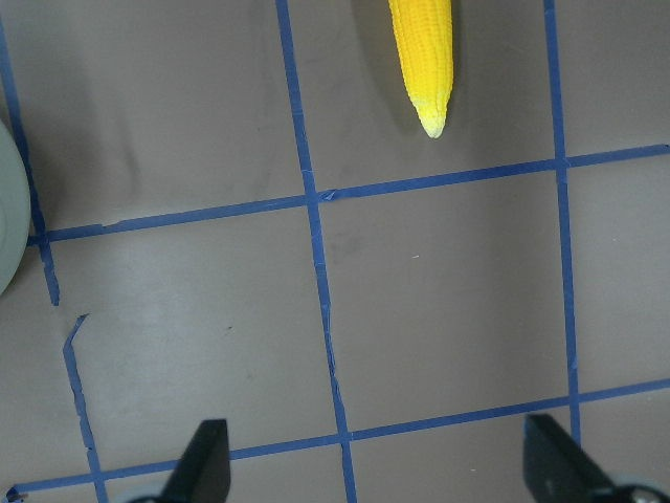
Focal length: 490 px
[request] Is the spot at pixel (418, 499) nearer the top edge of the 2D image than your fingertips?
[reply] No
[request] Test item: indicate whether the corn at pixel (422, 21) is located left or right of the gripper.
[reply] Right
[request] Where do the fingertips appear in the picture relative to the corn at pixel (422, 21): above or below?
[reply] Below
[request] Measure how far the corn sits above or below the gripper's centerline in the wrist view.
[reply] Up by 219 mm
